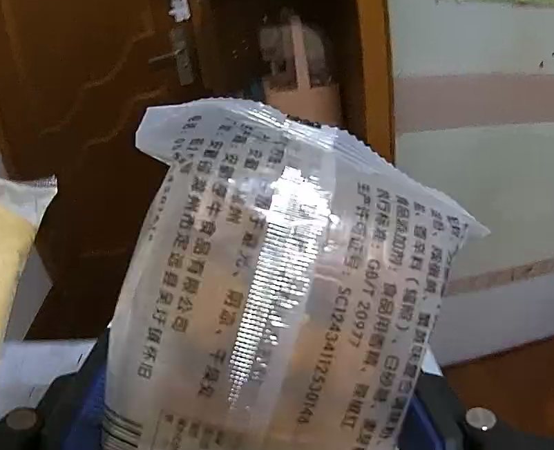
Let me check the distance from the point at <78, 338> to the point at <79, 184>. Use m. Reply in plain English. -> Between the point at <78, 338> and the point at <79, 184>, the distance is 0.611 meters.
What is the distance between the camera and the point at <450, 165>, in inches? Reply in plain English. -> The point at <450, 165> appears at a camera distance of 34.7 inches.
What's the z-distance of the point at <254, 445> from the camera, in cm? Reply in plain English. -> The camera sees the point at <254, 445> at a depth of 7.8 centimeters.
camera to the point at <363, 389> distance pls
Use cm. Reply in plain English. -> In camera coordinates, the point at <363, 389> has a depth of 8.2 centimeters.
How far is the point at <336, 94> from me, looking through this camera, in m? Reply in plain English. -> From the lens, the point at <336, 94> is about 0.938 meters away.
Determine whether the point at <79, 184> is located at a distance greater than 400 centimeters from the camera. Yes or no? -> no
